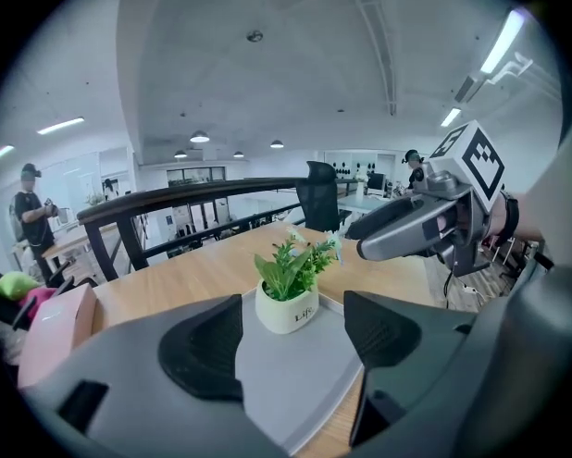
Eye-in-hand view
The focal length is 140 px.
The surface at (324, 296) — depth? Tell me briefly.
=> Maybe 277 mm.
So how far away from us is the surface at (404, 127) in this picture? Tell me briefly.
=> 3242 mm, roughly.
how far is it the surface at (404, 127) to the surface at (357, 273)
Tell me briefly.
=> It's about 6049 mm.
